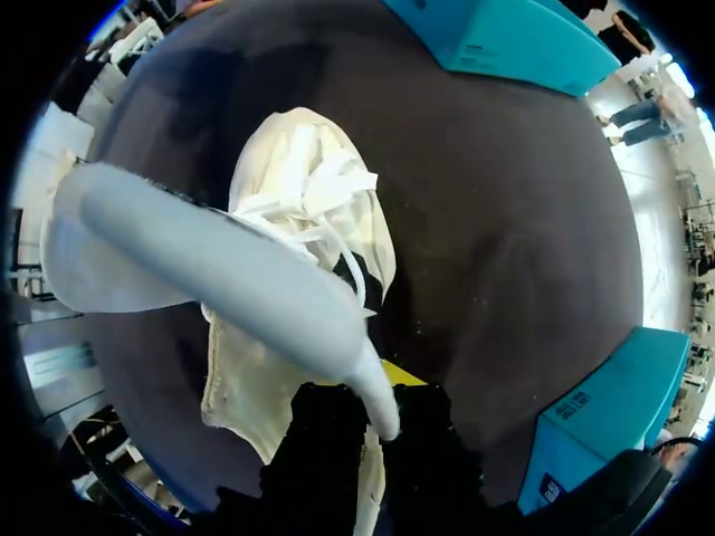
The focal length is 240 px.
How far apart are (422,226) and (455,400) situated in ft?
0.518

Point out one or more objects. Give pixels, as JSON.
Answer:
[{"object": "pale tongue", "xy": [247, 262]}, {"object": "shoe", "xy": [303, 223]}]

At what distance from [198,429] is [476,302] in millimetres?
327

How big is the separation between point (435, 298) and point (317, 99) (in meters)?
0.215

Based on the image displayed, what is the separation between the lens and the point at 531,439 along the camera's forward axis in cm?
19.0

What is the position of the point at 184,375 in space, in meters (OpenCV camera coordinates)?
(-0.196, 0.105, 0.169)

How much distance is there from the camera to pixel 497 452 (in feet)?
0.613

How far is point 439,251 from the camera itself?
0.183 meters

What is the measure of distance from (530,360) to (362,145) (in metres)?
0.259

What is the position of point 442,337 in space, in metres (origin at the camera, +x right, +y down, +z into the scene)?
(0.058, 0.052, 0.183)

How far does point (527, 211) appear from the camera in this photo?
188 millimetres

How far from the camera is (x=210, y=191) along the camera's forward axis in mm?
172

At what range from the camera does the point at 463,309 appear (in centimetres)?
18.4

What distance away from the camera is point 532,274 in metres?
0.188

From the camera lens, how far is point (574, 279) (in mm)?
192
